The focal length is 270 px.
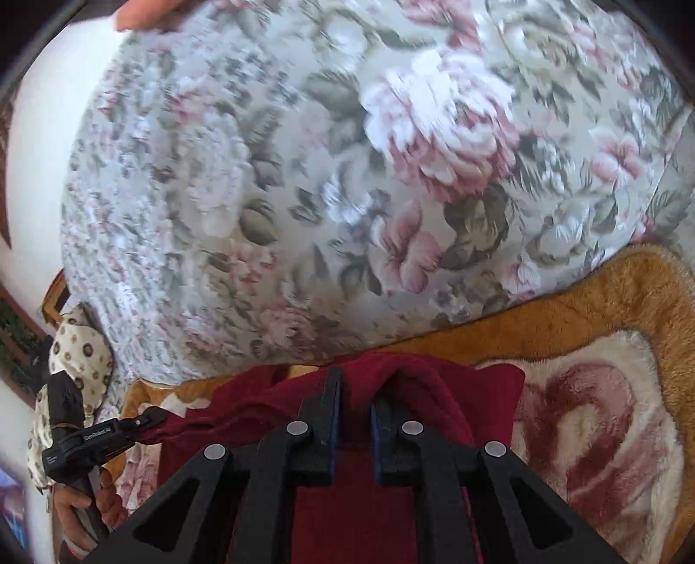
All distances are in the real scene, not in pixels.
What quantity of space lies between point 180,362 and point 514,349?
1.618ft

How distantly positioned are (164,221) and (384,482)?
0.370 meters

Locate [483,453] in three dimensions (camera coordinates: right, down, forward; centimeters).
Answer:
(3.9, 4.2, 6.3)

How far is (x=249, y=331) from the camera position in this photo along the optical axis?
30.0 centimetres

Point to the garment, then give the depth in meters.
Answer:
[478,382], 0.140 meters

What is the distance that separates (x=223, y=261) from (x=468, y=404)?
264 millimetres

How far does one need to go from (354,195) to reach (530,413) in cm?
20.4

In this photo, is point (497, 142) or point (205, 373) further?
point (205, 373)

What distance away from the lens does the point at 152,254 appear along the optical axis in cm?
31.6

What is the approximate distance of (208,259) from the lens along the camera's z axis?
0.889 feet

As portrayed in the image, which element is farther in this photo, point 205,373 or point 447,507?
point 205,373

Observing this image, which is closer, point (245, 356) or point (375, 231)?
point (375, 231)

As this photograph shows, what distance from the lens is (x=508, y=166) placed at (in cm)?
14.4

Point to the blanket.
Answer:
(608, 330)

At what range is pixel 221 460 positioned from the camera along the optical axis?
2.34 inches

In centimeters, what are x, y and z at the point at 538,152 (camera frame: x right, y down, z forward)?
(13.2, -10.9, 12.8)

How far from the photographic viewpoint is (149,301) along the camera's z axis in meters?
0.364

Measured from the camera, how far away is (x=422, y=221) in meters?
0.185

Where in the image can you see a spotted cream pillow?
(83, 360)

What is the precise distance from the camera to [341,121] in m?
0.173
